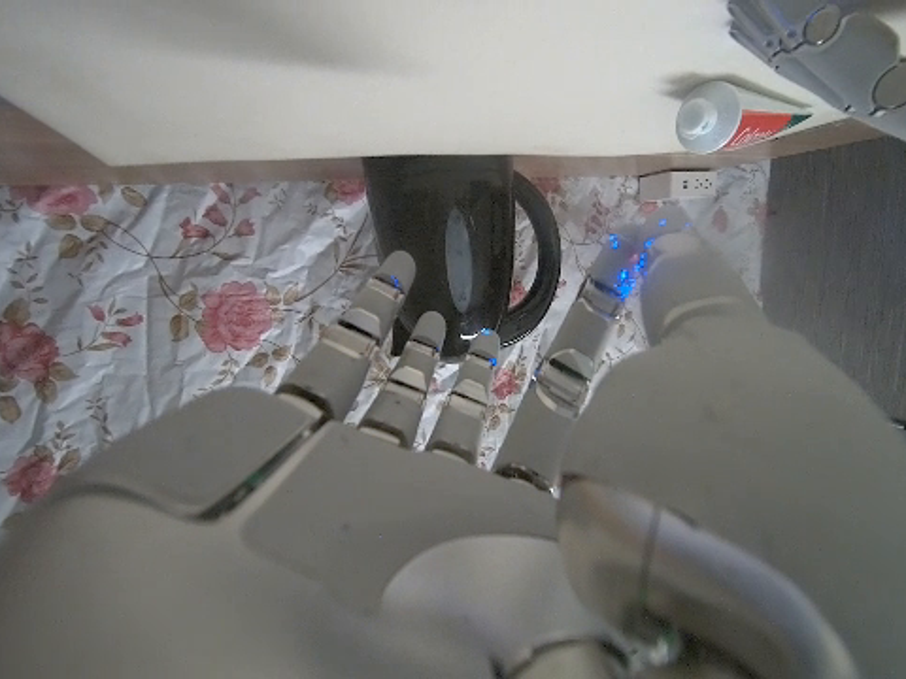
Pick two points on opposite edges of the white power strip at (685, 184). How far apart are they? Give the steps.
True size ≈ 15.2 cm
Opposite edges: (640, 187), (717, 182)
Size in pixels = sqrt((717 - 640)^2 + (187 - 182)^2) = 77 px
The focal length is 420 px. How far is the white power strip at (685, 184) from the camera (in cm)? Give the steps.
Depth = focal length * true size / size in pixels = 420 * 15.2 / 77 = 82.9 cm
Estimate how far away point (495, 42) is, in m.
0.18
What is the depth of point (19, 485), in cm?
46.2
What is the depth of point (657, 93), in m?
0.27
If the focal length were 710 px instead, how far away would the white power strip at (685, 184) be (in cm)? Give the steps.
Depth = focal length * true size / size in pixels = 710 * 15.2 / 77 = 140.2 cm
